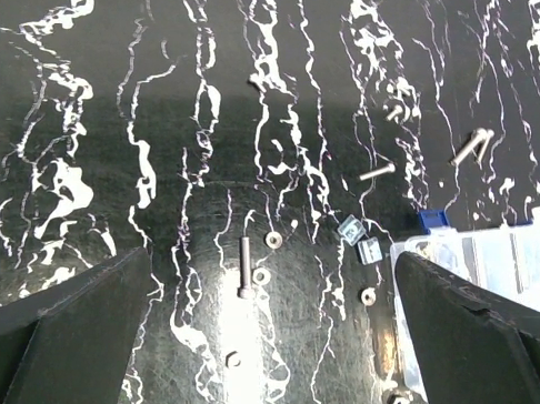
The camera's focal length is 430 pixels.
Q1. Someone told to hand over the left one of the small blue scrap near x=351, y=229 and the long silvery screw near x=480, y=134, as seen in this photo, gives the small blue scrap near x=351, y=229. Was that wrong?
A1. No.

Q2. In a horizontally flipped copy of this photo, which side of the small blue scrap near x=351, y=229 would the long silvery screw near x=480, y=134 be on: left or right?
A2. Left.

